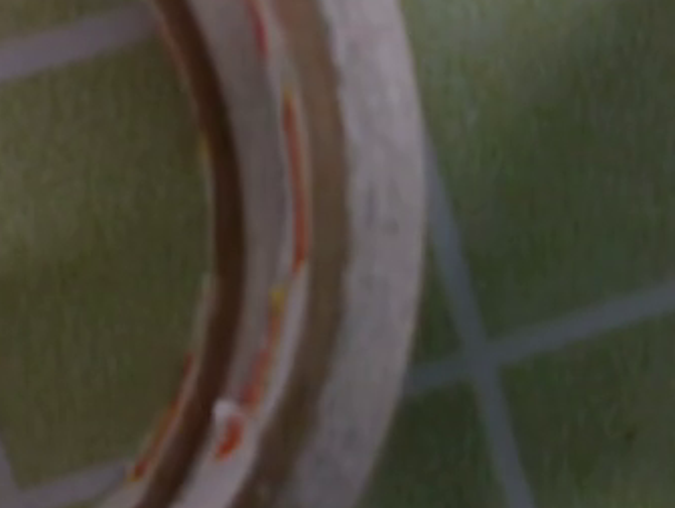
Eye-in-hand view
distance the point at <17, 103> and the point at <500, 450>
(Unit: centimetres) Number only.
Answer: 6.2
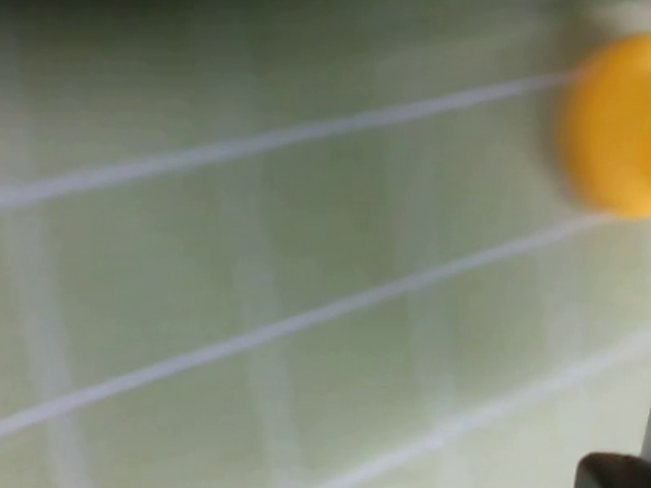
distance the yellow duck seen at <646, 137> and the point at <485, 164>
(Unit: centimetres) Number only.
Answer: 4.1
